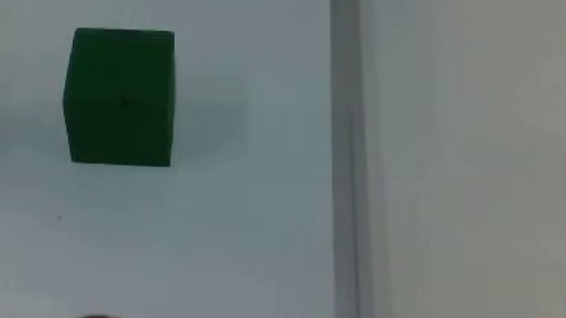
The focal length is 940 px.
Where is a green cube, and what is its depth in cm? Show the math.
Location: (121, 70)
Edges: (116, 164), (121, 30)
Size in pixels = √((121 - 116)² + (164 - 30)²) = 134 px
True size ≈ 6.6 cm
Distance from the camera = focal length · true size / size in pixels = 940 · 6.6 / 134 = 46.3 cm
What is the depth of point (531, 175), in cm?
45.6
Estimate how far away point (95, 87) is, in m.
0.43
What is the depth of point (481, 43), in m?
0.51
